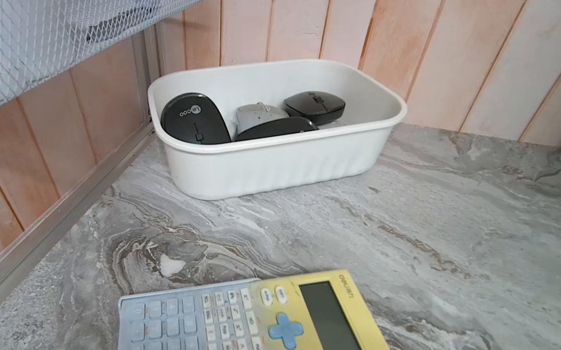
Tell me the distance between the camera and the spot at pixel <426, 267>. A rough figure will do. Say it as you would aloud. Twenty-six centimetres.
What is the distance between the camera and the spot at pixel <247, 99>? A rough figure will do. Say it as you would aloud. Forty centimetres.
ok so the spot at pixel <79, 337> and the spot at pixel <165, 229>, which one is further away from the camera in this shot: The spot at pixel <165, 229>.
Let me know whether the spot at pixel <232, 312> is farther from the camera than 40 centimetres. No.
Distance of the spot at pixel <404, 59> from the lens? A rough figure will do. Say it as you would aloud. Forty-two centimetres.
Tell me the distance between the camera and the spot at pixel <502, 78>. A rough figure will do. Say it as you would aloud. Forty-one centimetres.
